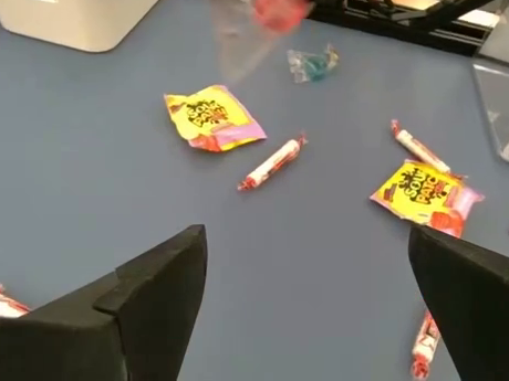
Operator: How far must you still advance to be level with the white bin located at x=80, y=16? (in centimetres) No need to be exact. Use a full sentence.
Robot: The forward offset of the white bin from the gripper's fingertips along the approach axis is 28 cm.
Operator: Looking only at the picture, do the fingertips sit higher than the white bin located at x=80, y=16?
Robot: No.
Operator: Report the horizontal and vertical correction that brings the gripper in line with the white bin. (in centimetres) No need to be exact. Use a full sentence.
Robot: To point right at the white bin, I need to shift 20 cm left and 9 cm up.
